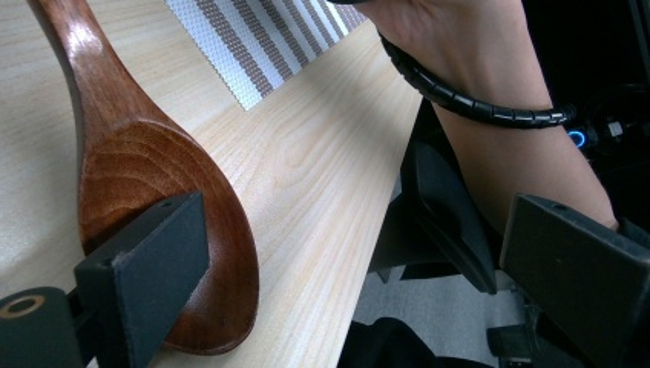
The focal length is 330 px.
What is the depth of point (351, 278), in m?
0.162
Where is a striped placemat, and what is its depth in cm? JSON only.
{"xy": [261, 37], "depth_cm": 16.2}
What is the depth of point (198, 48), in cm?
12.8
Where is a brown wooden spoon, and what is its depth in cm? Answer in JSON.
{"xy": [144, 164], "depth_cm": 7.4}
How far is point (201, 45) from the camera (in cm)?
13.0
